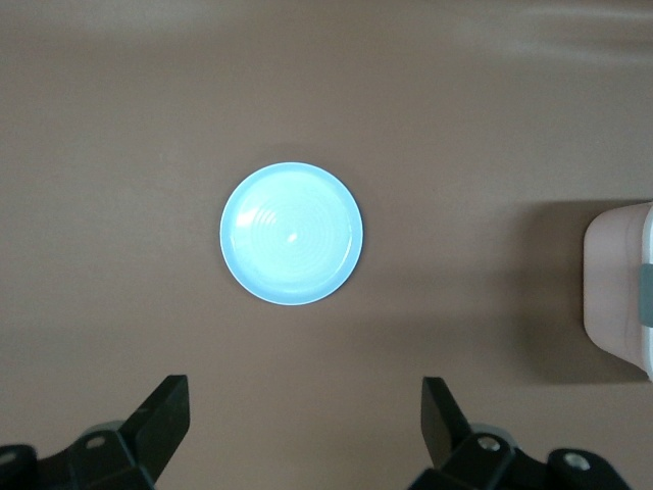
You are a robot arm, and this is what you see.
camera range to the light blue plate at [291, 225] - 52.4 centimeters
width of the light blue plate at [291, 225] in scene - 18.4 centimeters
